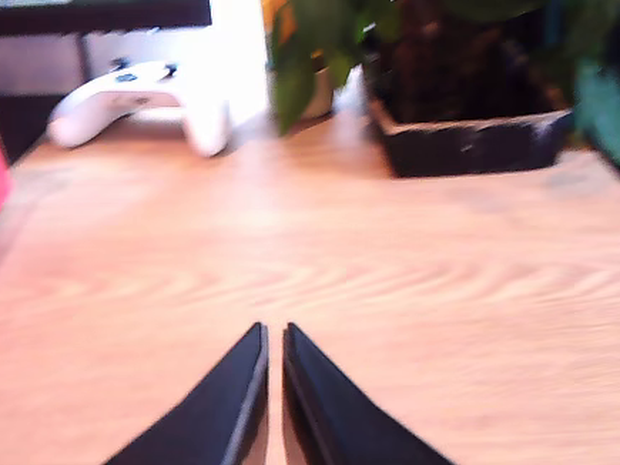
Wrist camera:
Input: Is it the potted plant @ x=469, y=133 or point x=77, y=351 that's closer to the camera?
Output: point x=77, y=351
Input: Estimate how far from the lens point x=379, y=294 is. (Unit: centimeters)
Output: 35.9 cm
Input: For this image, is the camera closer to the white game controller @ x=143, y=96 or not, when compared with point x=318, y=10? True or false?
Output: false
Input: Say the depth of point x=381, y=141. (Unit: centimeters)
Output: 48.8 cm
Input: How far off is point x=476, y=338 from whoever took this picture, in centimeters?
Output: 32.8 cm
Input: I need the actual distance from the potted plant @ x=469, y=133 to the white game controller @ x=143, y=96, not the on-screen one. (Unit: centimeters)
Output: 26.0 cm
